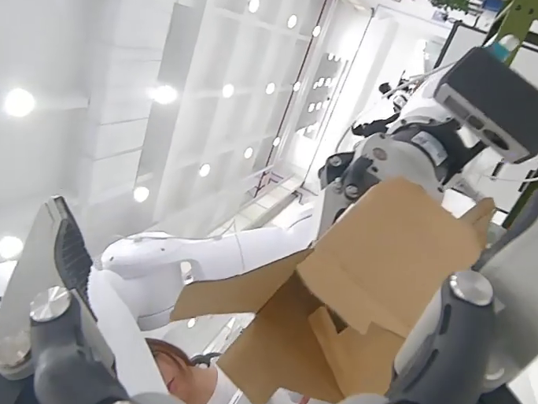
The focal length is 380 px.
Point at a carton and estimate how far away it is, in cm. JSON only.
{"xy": [407, 240], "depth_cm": 20.6}
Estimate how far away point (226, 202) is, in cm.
686.5
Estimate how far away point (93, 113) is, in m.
4.29
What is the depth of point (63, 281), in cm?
8.9
